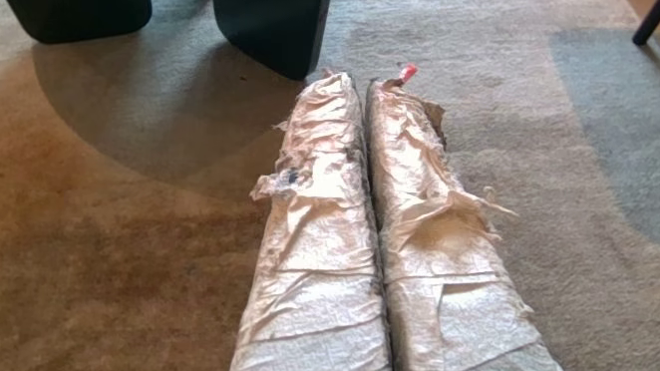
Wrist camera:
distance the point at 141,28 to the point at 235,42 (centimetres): 21
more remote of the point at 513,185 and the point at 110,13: point at 110,13
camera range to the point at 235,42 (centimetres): 122
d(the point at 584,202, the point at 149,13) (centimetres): 87
